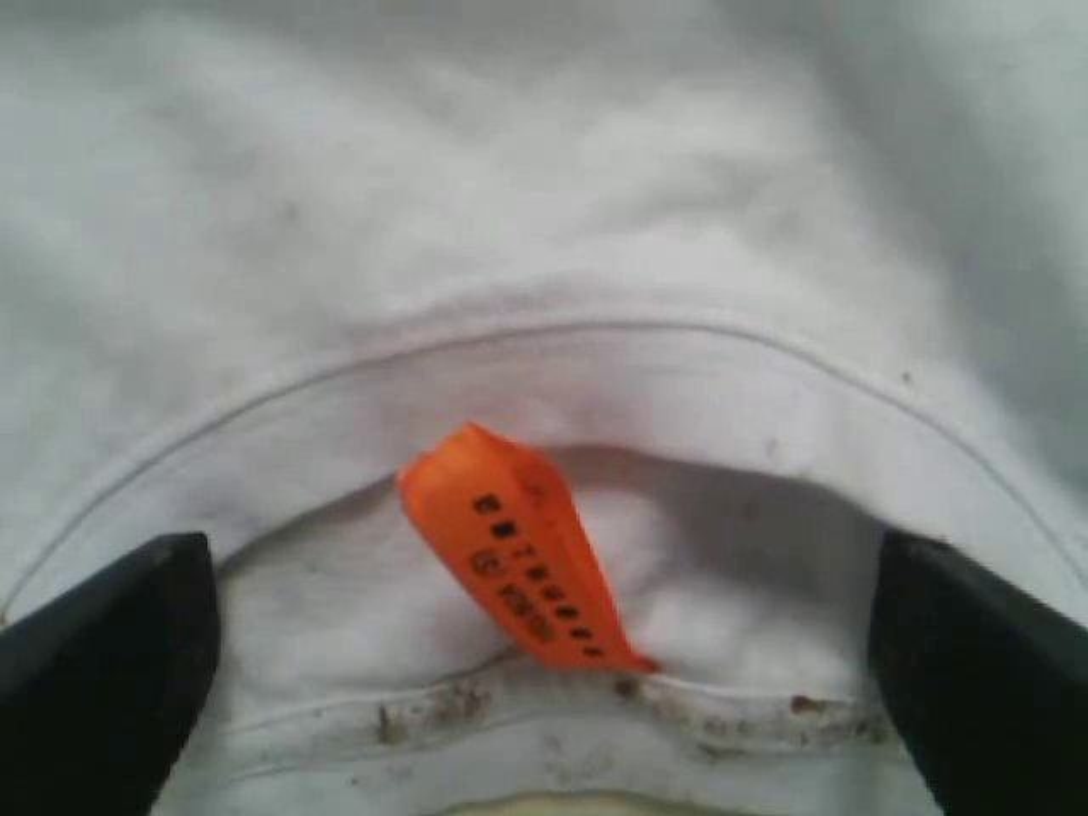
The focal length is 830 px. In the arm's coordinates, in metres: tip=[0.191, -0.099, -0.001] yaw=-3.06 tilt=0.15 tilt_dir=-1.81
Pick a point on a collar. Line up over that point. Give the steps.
Collar: at (563, 368)
Spot straight below the gripper: (552, 593)
Error right in the picture ≈ 0.001 m
Error up in the picture ≈ 0.033 m
Picture right, in the arm's axes = (cos(yaw), sin(yaw)) = (cos(-3.06), sin(-3.06)) = (-0.997, -0.082)
Picture up, in the arm's axes = (-sin(yaw), cos(yaw)) = (0.082, -0.997)
Move = error right × picture right + error up × picture up = 0.001 × (-0.997, -0.082) + 0.033 × (0.082, -0.997) = (0.002, -0.033) m
Target = tip + move = (0.191, -0.099) + (0.002, -0.033) = (0.193, -0.132) m
Distance to move = √(0.002² + (-0.033)²) = 0.033 m
Lined up before the move (within 0.02 m)? 0.033 ≥ 0.02, so no
